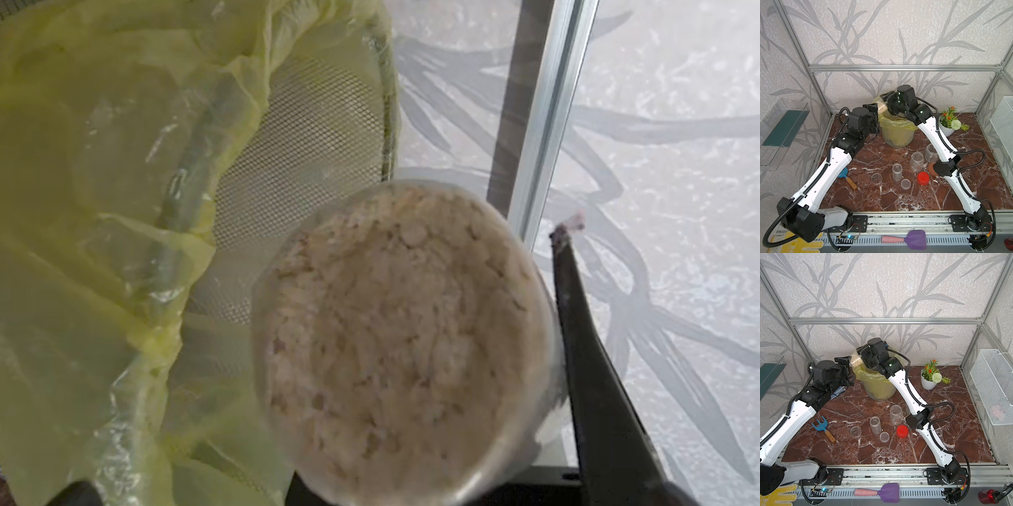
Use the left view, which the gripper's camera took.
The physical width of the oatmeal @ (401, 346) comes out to 6.2 cm.
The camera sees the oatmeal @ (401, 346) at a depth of 10.7 cm.
